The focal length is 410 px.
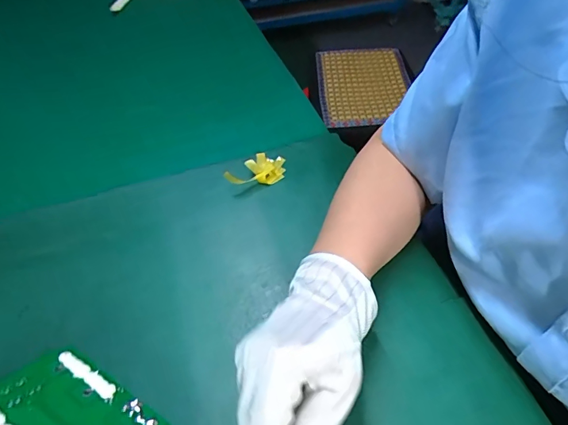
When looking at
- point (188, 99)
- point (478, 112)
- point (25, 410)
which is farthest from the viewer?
point (188, 99)

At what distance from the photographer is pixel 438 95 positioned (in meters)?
0.319

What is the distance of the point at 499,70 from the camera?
265mm

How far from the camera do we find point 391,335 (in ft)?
1.114

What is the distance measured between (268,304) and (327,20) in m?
2.032

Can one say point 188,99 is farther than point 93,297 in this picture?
Yes

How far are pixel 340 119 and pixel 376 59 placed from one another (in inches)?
10.08

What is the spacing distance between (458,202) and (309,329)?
162mm

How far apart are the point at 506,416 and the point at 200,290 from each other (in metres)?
0.269

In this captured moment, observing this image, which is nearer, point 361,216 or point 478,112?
point 478,112

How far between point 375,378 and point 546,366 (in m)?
0.118

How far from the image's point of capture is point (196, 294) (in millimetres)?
389

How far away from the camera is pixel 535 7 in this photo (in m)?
0.241

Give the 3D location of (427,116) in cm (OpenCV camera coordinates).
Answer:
(11.9, -7.9, 33.8)

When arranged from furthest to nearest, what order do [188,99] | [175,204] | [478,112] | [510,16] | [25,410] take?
[188,99] → [175,204] → [478,112] → [510,16] → [25,410]

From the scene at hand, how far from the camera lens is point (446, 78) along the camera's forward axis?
0.308 metres

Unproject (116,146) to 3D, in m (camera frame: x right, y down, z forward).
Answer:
(-0.404, -0.158, 0.985)

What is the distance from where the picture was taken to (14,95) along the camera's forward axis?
893 millimetres

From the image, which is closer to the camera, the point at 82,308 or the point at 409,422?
the point at 409,422

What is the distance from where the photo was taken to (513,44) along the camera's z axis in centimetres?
25.5

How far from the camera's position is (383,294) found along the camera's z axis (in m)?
0.358

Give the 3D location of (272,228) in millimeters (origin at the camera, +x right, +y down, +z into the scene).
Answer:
(-13, 17, 435)

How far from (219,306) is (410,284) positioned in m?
0.175
